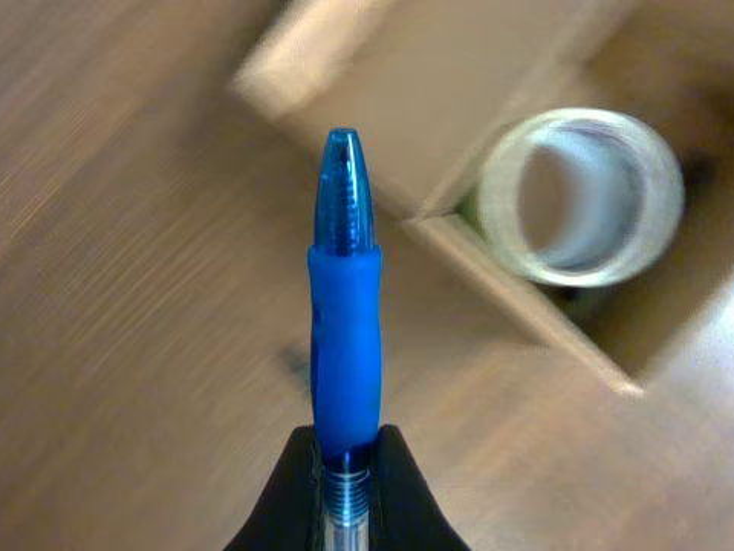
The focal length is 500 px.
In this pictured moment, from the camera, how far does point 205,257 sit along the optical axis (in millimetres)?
327

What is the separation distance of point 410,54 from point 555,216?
14.1 centimetres

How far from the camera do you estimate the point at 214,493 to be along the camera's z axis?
13.57 inches

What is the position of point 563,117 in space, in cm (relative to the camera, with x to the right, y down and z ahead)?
(9.6, -7.8, 24.6)

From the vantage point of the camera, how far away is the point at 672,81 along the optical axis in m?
0.319

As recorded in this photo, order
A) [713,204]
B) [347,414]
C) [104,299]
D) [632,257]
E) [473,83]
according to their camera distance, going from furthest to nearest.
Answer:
[104,299] > [713,204] > [632,257] > [473,83] > [347,414]

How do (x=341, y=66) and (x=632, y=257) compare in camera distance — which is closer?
(x=632, y=257)

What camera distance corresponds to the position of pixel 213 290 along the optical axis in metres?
0.329

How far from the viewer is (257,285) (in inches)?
12.98

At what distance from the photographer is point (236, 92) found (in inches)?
12.44

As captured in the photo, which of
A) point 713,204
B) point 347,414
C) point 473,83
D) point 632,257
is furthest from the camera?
point 713,204

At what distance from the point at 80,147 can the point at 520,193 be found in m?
0.288

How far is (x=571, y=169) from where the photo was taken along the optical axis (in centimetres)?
31.7

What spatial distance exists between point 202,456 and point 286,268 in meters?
0.145

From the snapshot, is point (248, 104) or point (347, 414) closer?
point (347, 414)

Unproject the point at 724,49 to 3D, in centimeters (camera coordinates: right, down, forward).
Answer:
(20.2, -12.8, 28.3)

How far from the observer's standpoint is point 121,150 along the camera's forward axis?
31.8cm

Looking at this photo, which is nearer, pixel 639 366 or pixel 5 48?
pixel 639 366

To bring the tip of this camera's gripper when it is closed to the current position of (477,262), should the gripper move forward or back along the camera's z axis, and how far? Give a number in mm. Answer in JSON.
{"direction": "forward", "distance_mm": 136}

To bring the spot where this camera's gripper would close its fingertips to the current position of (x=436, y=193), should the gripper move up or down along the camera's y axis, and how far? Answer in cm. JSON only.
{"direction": "up", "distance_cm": 7.1}

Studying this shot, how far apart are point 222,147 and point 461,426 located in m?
0.246

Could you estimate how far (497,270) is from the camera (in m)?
0.233

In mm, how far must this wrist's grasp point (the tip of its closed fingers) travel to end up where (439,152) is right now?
165

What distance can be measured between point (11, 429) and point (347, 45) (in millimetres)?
346

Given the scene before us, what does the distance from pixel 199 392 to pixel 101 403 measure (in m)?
0.069

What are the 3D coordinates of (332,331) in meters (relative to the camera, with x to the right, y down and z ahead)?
(-0.005, 0.009, 0.079)

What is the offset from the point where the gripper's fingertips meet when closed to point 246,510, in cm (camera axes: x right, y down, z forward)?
(-8.1, 13.2, 25.2)
